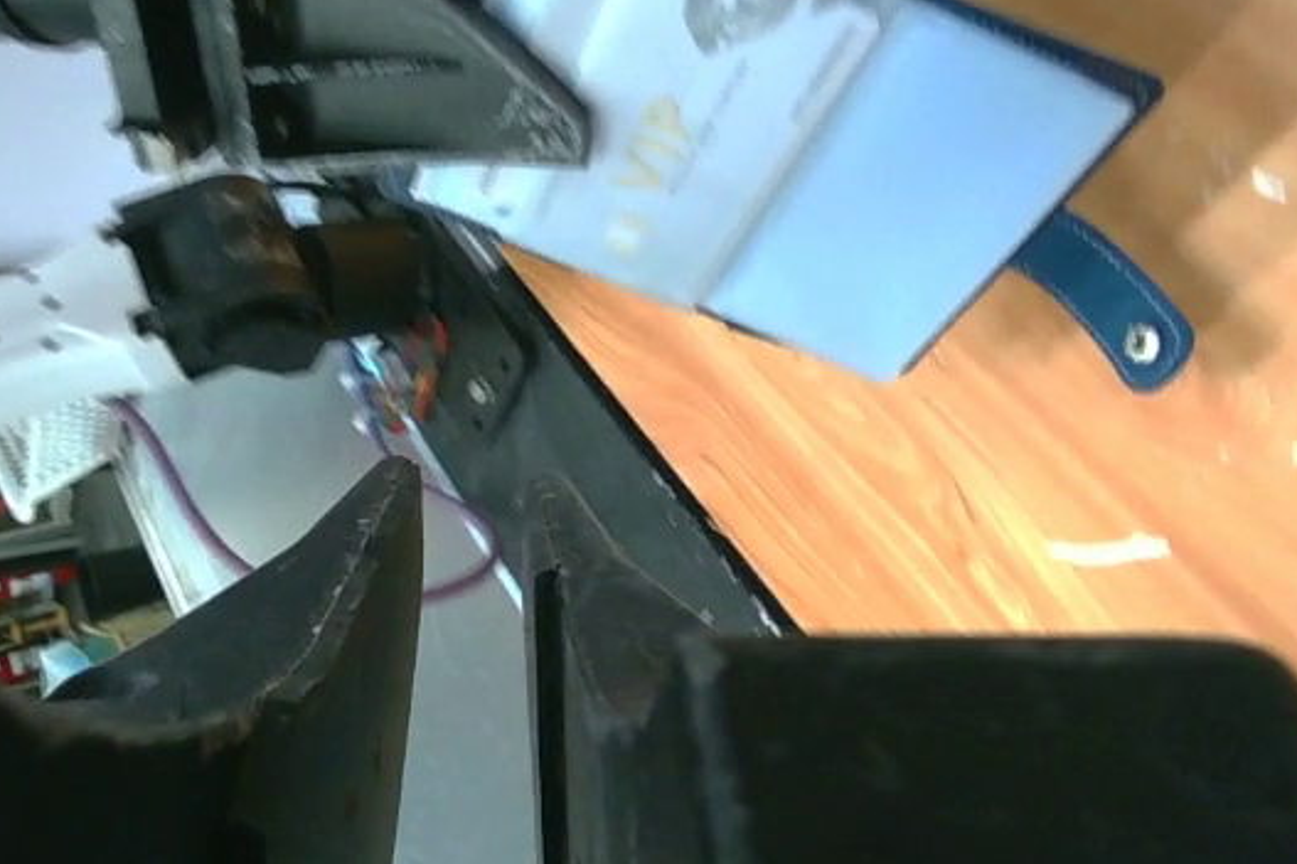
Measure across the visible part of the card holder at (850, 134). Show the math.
Real size ≈ 18.1 cm
Edges: (491, 11), (1177, 310)
Size in pixels = √((1177 - 491)² + (310 - 11)²) = 748 px
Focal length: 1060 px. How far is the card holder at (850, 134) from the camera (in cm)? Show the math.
Depth = focal length · real size / size in pixels = 1060 · 18.1 / 748 = 25.6 cm
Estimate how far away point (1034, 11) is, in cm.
29.3
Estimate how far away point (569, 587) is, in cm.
9.8
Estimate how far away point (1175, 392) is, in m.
0.277
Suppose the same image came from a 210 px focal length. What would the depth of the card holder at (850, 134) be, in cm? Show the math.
Depth = focal length · real size / size in pixels = 210 · 18.1 / 748 = 5.1 cm
